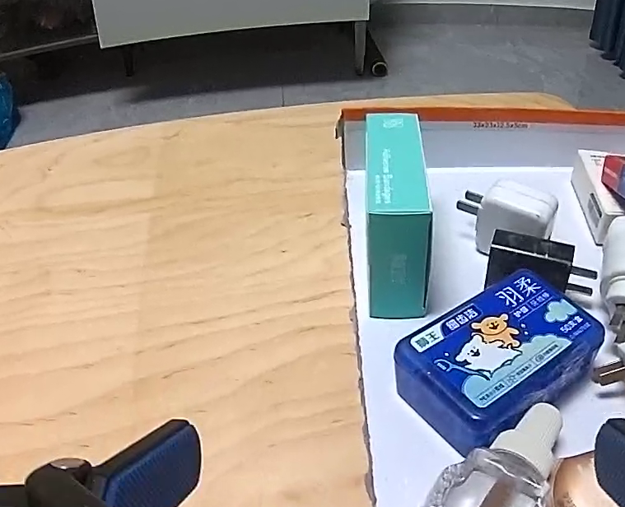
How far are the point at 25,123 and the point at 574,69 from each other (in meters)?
1.447

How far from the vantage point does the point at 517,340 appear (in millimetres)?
269

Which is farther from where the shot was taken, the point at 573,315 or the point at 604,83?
the point at 604,83

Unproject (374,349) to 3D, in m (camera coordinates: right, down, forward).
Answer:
(0.031, 0.049, 0.310)

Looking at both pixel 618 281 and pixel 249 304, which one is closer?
pixel 618 281

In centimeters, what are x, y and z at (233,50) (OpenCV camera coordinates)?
(-22.9, -56.0, 163.1)

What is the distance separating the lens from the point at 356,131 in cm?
41.1

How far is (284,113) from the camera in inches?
20.31

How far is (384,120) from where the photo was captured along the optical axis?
1.130ft

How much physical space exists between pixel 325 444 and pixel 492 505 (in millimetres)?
84

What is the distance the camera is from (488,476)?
0.222m

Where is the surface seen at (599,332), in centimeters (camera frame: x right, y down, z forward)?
(13.7, 3.8, 27.0)

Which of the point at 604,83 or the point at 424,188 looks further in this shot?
the point at 604,83

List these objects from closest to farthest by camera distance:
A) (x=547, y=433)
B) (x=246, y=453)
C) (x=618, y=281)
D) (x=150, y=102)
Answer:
1. (x=547, y=433)
2. (x=246, y=453)
3. (x=618, y=281)
4. (x=150, y=102)

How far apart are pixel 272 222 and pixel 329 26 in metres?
1.467

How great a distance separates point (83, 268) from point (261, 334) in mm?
133

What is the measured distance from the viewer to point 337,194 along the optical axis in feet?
1.365

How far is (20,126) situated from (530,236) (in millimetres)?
1411

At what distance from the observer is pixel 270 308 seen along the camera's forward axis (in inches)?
13.29

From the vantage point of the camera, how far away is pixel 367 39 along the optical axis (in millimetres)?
1569

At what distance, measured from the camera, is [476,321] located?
280 millimetres

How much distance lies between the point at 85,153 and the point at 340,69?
112.7 cm

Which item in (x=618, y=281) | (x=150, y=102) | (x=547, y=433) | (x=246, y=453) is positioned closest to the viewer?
(x=547, y=433)
